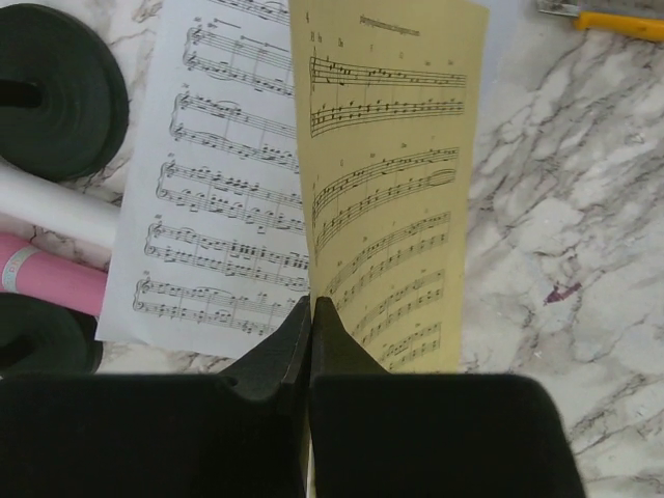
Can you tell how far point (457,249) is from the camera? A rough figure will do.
Approx. 11 inches.
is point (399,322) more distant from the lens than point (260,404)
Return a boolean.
True
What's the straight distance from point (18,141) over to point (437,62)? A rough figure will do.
Approx. 11 inches.
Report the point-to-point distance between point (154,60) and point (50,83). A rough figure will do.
Approx. 3 inches.
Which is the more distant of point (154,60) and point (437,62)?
Point (154,60).
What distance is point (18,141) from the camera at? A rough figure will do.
Approx. 11 inches.
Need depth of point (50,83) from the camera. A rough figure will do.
Approx. 11 inches.
